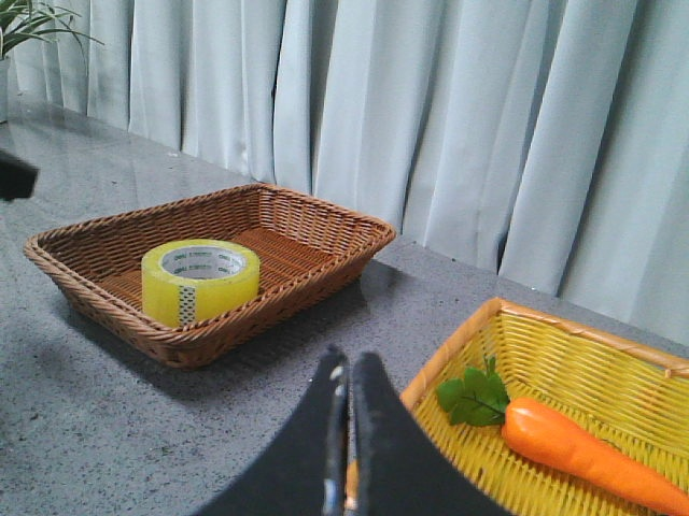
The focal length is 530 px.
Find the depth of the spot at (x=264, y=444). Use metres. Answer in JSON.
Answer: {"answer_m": 0.389}
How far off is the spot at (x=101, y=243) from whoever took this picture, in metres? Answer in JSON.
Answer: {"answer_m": 0.556}
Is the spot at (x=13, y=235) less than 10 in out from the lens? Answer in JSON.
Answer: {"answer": false}
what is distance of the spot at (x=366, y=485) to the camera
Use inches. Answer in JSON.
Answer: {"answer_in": 2.7}
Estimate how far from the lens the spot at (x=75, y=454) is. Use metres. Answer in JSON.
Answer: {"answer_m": 0.362}
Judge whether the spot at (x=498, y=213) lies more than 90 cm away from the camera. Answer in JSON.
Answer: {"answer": false}
